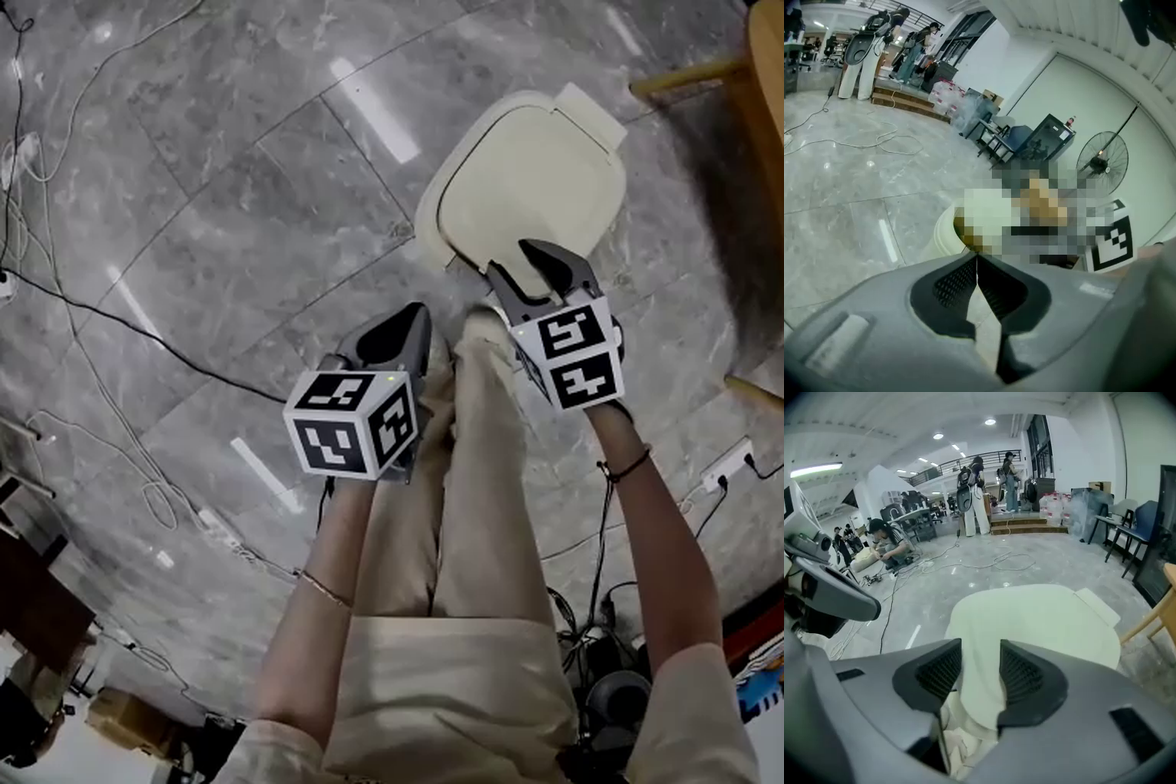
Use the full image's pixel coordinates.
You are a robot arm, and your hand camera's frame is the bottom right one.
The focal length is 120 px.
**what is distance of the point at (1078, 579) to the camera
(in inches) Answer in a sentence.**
Relative to the camera, the point at (1078, 579) sits at a depth of 30.3 inches.

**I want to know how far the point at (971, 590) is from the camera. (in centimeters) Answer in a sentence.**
The distance between the lens and the point at (971, 590) is 89.1 centimeters.

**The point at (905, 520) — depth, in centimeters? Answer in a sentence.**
The z-distance from the camera to the point at (905, 520) is 227.3 centimeters.

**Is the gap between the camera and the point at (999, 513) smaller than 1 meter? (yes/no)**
no

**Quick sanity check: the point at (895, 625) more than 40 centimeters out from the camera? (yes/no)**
yes

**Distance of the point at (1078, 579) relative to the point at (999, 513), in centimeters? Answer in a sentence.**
The estimated distance from the point at (1078, 579) to the point at (999, 513) is 257.0 centimeters.

